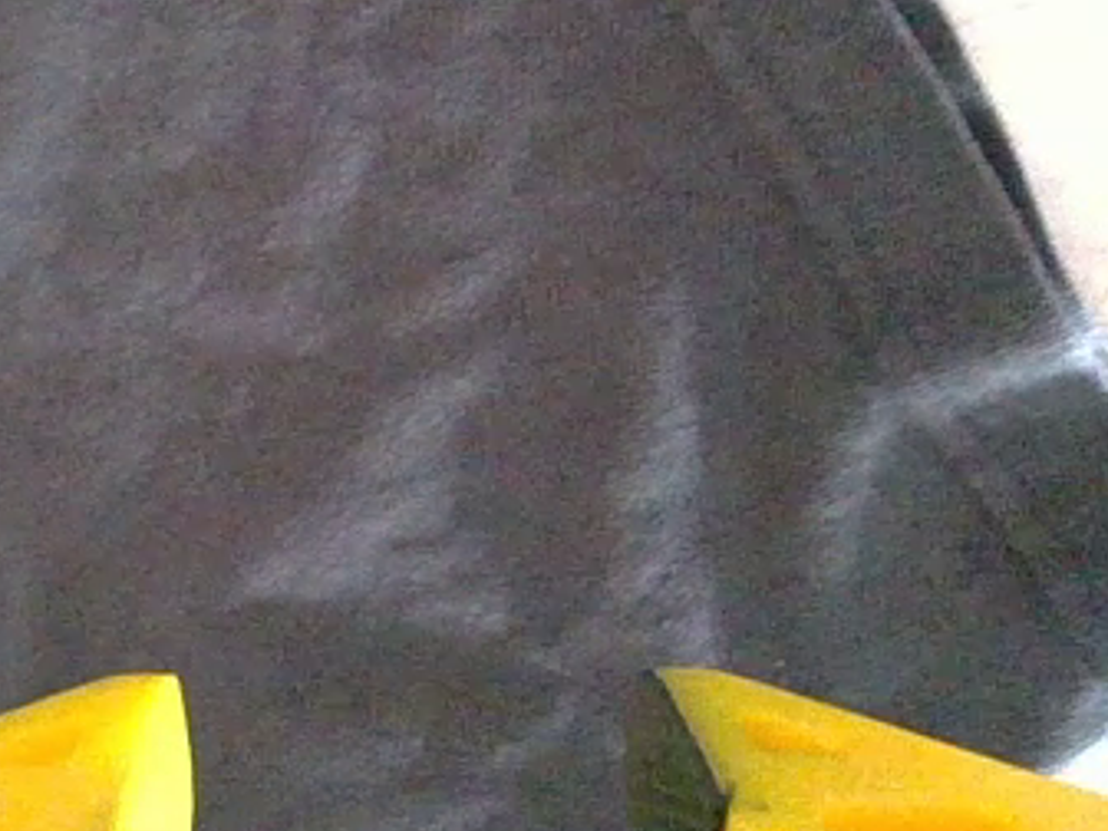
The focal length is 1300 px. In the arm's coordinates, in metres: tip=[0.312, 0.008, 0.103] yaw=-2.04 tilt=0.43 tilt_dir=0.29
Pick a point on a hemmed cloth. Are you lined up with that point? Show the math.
Hemmed cloth: at (173, 117)
Where the gripper would land: (609, 403)
Gap right in the image: about -0.066 m
Gap up in the image: about 0.040 m
Image right, in the arm's axes = (cos(yaw), sin(yaw)) = (cos(-2.04), sin(-2.04)) = (-0.452, -0.892)
Image up, in the arm's axes = (-sin(yaw), cos(yaw)) = (0.892, -0.452)
Move = gap right * image right + gap up * image up = -0.066 * (-0.452, -0.892) + 0.040 * (0.892, -0.452) = (0.066, 0.041) m
Goal = tip + move = (0.312, 0.008) + (0.066, 0.041) = (0.378, 0.049) m
Distance to move = sqrt(0.066^2 + 0.041^2) = 0.078 m
Lined up (within 0.02 m)? 0.078 >= 0.02, so no
